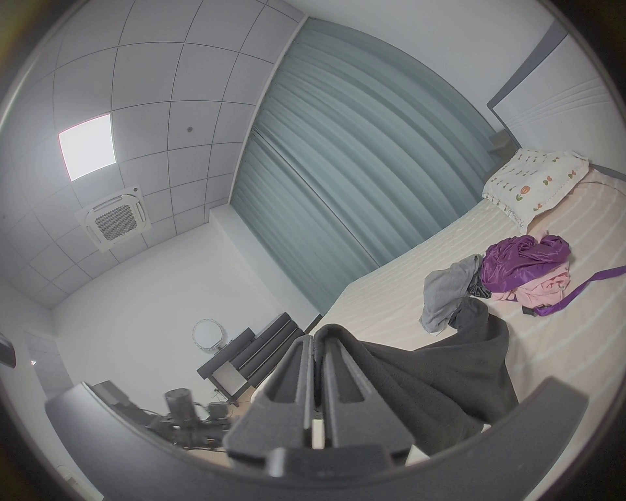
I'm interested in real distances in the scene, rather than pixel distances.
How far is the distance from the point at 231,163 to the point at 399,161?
8.014 feet

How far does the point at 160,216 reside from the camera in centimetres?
205.2

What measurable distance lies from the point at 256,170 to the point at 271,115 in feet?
2.751

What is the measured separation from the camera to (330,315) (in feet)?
4.561

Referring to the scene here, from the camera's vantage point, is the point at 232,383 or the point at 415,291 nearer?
the point at 415,291

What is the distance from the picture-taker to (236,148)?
2.211 metres

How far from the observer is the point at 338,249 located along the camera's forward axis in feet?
6.951

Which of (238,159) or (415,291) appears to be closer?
(415,291)

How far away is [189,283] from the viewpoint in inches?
97.02

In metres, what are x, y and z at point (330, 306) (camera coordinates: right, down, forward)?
(0.298, 0.930, 2.740)

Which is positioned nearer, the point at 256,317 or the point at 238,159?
the point at 238,159

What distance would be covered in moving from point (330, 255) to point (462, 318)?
6.269ft

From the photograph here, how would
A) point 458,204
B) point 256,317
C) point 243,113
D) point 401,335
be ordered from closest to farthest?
point 401,335, point 458,204, point 243,113, point 256,317

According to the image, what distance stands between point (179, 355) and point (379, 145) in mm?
3661

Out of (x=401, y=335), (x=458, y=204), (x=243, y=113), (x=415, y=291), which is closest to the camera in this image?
(x=401, y=335)

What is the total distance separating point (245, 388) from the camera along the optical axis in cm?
203.5

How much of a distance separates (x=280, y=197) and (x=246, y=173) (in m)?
0.822

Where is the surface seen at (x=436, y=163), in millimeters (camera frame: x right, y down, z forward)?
(1038, -729, 1123)

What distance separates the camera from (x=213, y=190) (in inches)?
102.25

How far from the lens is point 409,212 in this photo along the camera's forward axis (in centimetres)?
143.8

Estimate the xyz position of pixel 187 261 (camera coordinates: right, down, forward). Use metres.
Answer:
(-2.232, 0.192, 2.612)

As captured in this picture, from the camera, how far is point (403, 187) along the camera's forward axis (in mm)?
1378

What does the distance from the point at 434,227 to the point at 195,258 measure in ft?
11.668
